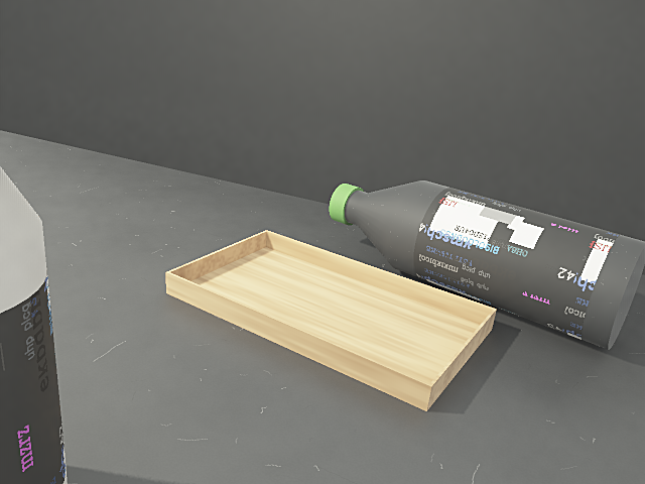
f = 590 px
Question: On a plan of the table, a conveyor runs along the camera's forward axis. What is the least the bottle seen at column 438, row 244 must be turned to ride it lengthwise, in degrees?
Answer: around 55 deg

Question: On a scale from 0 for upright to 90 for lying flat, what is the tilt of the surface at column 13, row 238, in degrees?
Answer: around 28 deg

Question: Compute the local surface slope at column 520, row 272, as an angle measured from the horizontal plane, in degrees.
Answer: around 80 deg

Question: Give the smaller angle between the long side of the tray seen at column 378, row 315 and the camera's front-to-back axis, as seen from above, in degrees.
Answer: around 59 deg

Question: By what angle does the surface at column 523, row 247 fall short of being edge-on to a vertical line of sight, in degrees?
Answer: around 36 deg

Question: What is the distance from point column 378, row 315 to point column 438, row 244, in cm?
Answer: around 6.1 centimetres

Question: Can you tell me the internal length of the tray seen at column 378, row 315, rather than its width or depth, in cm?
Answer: around 17.3 centimetres

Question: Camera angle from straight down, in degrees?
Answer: around 68 deg

